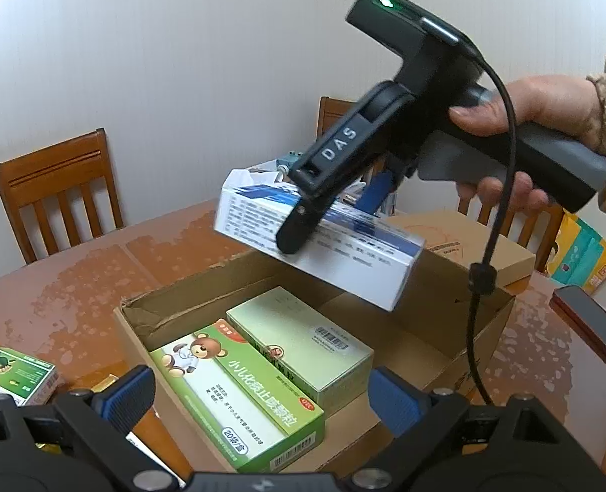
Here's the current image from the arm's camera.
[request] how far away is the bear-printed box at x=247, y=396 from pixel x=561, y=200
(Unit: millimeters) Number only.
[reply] 263
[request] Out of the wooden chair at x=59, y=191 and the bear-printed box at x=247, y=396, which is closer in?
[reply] bear-printed box
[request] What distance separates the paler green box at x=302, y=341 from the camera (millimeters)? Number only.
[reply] 323
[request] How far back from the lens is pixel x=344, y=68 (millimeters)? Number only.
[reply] 1389
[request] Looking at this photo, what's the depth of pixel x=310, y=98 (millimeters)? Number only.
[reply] 1514
